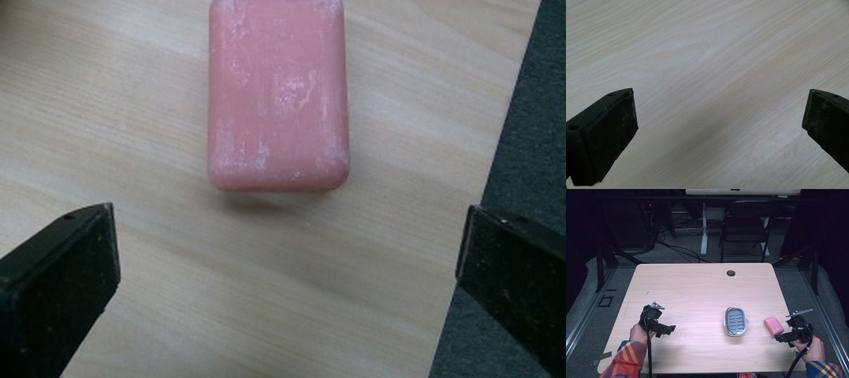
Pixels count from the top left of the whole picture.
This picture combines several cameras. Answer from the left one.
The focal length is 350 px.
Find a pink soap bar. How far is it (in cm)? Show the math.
Location: (278, 92)
Edges: (209, 95), (346, 95)
Apparent size = 346 - 209 = 137 px
Actual size ≈ 5.0 cm
Distance from the camera = focal length · actual size / apparent size = 350 · 5.0 / 137 = 12.8 cm
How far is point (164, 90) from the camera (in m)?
0.159
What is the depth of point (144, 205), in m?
0.153
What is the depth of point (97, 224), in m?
0.083
